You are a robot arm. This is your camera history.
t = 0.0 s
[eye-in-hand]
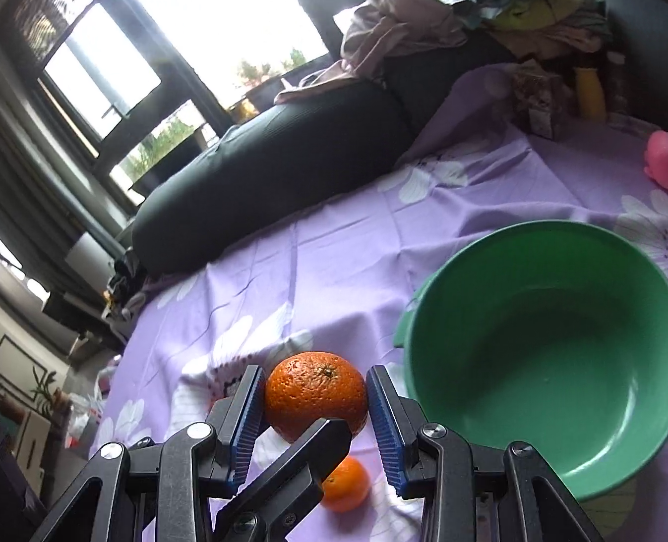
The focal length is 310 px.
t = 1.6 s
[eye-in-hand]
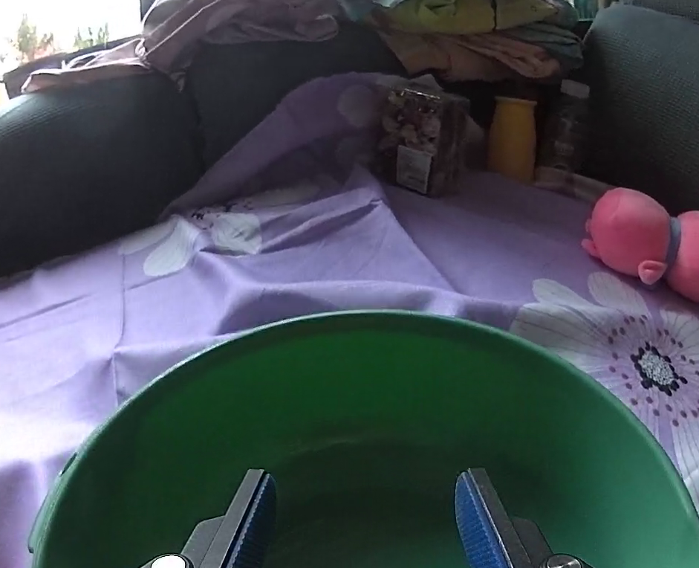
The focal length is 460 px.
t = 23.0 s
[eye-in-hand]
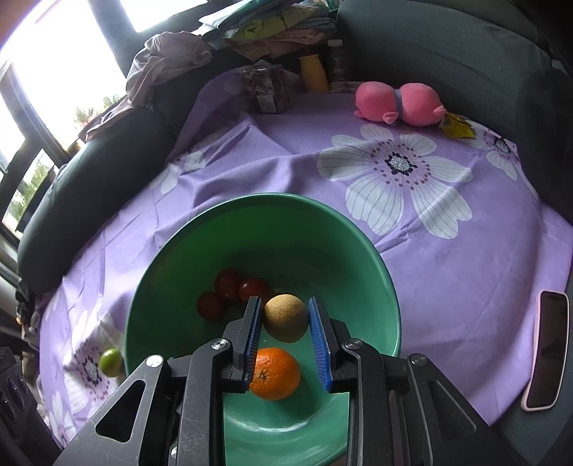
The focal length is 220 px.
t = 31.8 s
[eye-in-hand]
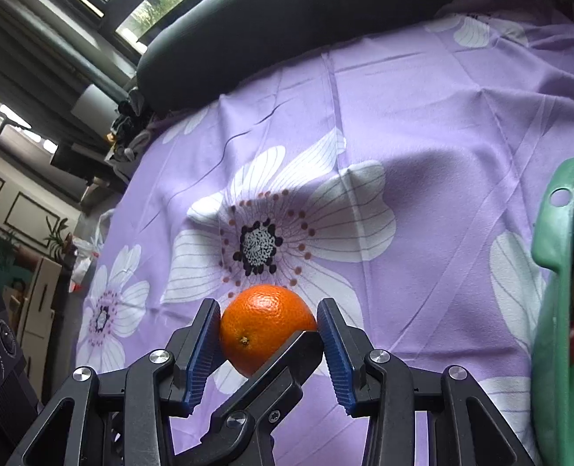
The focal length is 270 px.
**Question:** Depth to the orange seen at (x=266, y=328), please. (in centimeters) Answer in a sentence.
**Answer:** The orange seen at (x=266, y=328) sits about 10.3 centimeters away.

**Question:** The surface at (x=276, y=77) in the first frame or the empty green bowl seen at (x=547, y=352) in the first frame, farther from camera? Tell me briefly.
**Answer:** Looks like the surface at (x=276, y=77) in the first frame.

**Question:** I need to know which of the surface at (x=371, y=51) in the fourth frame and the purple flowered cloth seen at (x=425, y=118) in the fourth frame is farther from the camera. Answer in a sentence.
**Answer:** The surface at (x=371, y=51) in the fourth frame is more distant.

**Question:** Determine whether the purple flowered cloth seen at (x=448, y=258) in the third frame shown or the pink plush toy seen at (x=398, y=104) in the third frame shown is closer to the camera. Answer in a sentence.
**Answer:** The nearer one is the purple flowered cloth.

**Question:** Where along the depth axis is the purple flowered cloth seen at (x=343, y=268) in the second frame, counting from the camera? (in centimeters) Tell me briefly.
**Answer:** Somewhere near 37.0 centimeters.

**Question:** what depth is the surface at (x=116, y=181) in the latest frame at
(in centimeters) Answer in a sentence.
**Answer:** The surface at (x=116, y=181) in the latest frame sits about 123.5 centimeters away.

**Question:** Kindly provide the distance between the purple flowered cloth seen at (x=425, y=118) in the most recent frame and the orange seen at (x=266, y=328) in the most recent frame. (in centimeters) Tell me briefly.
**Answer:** Around 23.4 centimeters, point to point.

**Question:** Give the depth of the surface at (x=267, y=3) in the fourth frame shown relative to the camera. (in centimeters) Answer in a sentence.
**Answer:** It's 36.9 centimeters away.

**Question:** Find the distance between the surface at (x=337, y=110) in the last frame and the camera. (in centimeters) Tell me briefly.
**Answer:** Estimated at 27.8 centimeters.

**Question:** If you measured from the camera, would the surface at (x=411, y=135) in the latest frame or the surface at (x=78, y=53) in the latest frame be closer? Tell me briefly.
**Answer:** The surface at (x=411, y=135) in the latest frame, it seems.

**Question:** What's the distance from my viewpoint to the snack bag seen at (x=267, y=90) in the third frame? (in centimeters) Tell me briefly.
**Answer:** Depth: 40.3 centimeters.

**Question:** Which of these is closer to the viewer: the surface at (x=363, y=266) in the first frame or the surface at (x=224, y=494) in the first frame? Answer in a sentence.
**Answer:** Pretty sure it's the surface at (x=224, y=494) in the first frame.

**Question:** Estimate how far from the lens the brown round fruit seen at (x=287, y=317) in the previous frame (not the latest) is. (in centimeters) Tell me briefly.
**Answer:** Roughly 11.1 centimeters.

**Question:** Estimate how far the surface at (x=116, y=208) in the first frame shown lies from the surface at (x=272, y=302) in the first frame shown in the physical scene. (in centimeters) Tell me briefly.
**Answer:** Straight line: 130.6 centimeters.

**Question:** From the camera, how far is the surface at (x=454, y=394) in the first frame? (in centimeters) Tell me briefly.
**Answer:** Close to 21.6 centimeters.

